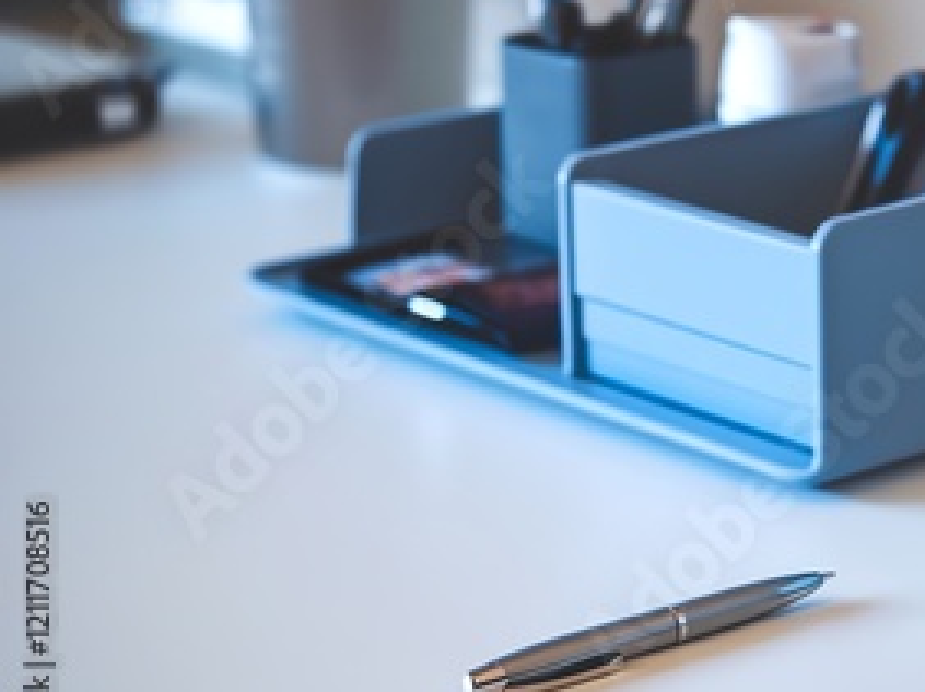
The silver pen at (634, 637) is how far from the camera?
Looks like 88.1 centimetres.

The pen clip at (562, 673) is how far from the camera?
Looks like 87.0 centimetres.

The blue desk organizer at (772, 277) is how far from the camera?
Looks like 97.0 centimetres.

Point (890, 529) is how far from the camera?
Looks like 95.7 centimetres.

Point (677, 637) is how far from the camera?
Looks like 88.9 centimetres.

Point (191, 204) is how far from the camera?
Looks like 124.3 centimetres.

